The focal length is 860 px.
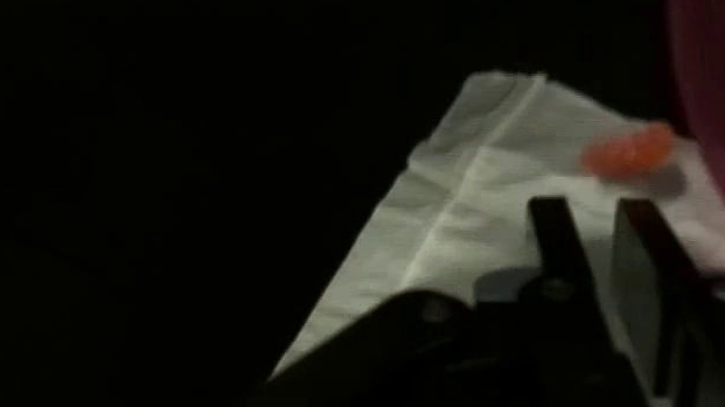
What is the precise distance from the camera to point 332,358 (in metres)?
0.11

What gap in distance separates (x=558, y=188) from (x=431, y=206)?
3.6cm

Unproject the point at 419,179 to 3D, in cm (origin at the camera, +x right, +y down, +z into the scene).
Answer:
(1.6, -0.7, 23.4)

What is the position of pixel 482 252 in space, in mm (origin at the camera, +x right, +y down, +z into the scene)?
(34, 14, 241)

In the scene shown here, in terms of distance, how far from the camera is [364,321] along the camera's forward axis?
0.393ft

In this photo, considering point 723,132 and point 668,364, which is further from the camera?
point 723,132

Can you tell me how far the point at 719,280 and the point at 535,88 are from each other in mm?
102

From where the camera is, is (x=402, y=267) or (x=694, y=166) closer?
(x=694, y=166)

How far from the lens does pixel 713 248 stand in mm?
223

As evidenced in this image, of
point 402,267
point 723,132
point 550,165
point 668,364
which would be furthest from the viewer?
point 402,267

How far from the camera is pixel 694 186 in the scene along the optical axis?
218 mm

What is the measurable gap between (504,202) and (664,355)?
0.334ft

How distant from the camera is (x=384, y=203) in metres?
0.24

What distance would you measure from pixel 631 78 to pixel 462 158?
0.160 ft

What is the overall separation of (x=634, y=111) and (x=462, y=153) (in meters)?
0.05

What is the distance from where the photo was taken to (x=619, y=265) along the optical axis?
0.534 feet

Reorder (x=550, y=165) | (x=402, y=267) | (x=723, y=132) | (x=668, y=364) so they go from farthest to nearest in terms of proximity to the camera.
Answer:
(x=402, y=267) → (x=550, y=165) → (x=723, y=132) → (x=668, y=364)

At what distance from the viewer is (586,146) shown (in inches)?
8.71

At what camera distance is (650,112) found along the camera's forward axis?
8.43 inches

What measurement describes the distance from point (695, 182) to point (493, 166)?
0.05m

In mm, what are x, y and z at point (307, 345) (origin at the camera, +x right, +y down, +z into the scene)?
(-16, 43, 263)

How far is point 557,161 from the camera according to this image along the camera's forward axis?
0.23m

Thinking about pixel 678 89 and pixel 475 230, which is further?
pixel 475 230
